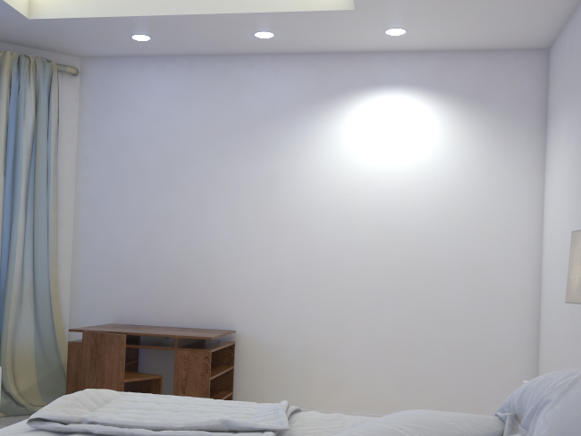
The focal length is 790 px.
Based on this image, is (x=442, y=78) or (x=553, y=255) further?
(x=442, y=78)

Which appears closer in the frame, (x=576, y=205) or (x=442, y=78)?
(x=576, y=205)

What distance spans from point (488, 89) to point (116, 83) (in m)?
2.54

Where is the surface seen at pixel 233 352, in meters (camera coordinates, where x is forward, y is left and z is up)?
(5.32, 0.38, -0.91)

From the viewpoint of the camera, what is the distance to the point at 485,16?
4680 mm

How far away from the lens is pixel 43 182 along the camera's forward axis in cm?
533

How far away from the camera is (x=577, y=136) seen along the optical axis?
432 cm

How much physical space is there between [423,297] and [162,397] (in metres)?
2.90

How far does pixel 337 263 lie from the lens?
532cm

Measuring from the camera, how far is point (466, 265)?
5.22m

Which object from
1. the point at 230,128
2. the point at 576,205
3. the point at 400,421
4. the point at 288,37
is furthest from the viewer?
the point at 230,128

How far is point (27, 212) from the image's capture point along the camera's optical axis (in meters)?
5.30

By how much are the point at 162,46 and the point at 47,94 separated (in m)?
0.86

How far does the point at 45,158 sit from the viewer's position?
534 centimetres

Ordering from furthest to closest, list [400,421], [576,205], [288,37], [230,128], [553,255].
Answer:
1. [230,128]
2. [288,37]
3. [553,255]
4. [576,205]
5. [400,421]

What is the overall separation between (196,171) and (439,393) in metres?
2.21

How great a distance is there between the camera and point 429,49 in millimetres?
5331

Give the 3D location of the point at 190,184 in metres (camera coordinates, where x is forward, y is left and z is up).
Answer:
(5.49, 0.69, 0.23)

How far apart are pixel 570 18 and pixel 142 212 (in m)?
2.95

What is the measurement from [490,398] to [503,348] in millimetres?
326

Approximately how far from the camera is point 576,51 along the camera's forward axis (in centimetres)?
445

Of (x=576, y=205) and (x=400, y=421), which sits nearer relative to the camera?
(x=400, y=421)

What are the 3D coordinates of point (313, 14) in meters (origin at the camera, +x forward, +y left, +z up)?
(4.69, -0.13, 1.18)
